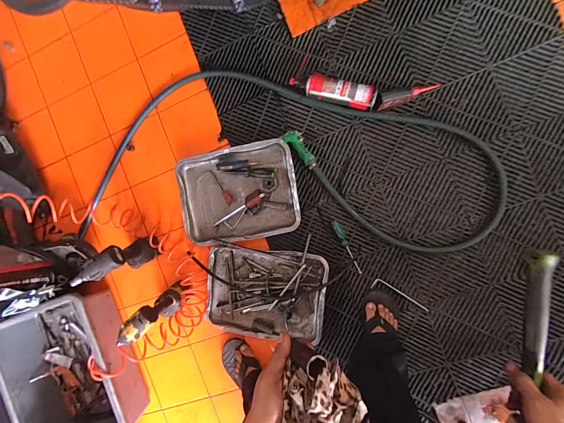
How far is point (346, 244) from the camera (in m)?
0.870
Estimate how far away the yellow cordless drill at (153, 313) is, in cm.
85.2
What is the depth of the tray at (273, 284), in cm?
91.8
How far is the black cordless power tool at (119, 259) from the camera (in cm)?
85.9
